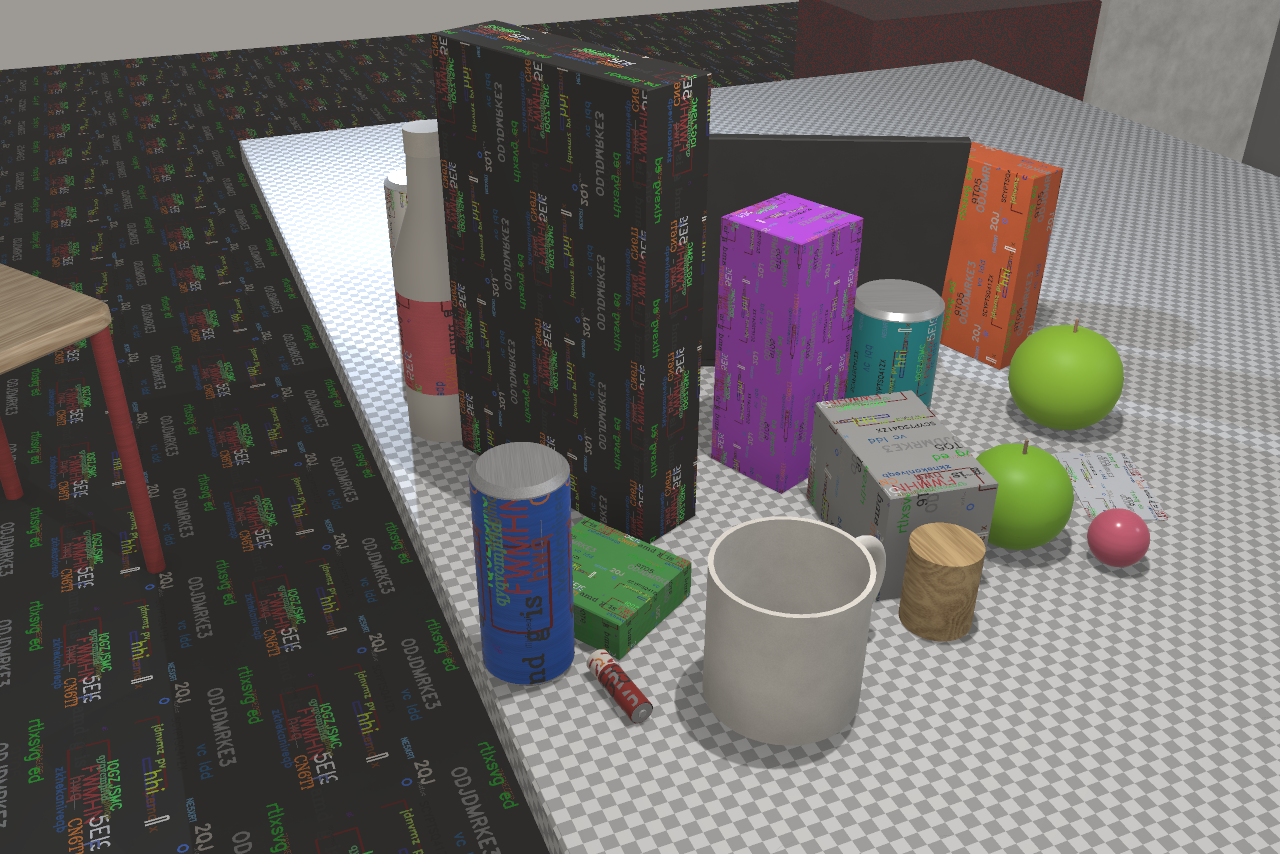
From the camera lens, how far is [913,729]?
0.662 m

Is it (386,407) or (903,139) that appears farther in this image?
(386,407)

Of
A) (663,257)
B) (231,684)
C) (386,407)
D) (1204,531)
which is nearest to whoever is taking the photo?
(663,257)

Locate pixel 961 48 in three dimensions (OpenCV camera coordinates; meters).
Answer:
(0.646, -0.761, 2.454)

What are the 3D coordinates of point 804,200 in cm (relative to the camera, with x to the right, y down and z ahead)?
(11.2, -15.4, 82.8)

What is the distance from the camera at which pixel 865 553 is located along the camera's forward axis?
0.653 metres

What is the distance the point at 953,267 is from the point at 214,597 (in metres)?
1.343

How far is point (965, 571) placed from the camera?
69.9 centimetres

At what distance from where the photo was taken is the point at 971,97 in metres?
1.731

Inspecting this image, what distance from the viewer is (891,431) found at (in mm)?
782

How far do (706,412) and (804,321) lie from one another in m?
0.179

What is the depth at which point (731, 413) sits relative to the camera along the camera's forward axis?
0.864m

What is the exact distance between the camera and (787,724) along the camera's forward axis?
0.643 metres

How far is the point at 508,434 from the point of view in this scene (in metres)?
0.860

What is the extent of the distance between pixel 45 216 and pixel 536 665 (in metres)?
3.134

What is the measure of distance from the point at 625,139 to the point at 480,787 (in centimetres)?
111.8

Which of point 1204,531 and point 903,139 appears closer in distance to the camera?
point 1204,531
